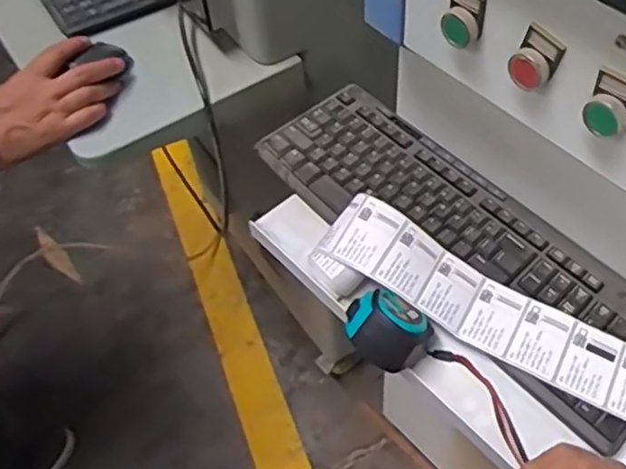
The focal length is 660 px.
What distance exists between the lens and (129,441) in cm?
171.8

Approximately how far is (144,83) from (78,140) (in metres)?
0.100

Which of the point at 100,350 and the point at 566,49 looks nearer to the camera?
the point at 566,49

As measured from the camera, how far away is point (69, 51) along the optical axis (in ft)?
2.424

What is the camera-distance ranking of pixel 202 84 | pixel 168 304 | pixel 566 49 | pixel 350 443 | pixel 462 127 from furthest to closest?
pixel 168 304 > pixel 350 443 > pixel 202 84 > pixel 462 127 > pixel 566 49

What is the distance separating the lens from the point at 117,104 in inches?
29.85

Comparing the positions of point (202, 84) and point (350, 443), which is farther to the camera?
point (350, 443)

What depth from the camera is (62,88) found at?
0.724 meters

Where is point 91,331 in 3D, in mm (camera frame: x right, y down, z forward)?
(-567, 246, 1912)

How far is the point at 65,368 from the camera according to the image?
1.905m

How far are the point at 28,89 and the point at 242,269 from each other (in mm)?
1120

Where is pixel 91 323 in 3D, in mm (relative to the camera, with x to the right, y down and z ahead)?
(-566, 224, 1906)

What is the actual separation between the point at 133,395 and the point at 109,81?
46.08 inches

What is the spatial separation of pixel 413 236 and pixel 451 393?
133mm

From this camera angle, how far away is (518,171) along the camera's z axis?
2.050ft

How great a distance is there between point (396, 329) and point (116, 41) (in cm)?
53.6

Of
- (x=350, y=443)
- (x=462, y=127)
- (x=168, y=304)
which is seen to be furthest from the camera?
(x=168, y=304)

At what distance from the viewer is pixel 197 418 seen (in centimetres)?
170.4

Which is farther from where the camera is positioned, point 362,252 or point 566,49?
point 362,252

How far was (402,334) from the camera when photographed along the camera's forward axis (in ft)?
1.713

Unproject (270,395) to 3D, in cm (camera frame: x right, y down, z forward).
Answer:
(-9.0, 38.0, 167.3)

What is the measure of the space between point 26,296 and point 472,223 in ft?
4.993

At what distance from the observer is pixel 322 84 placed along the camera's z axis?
0.819 meters
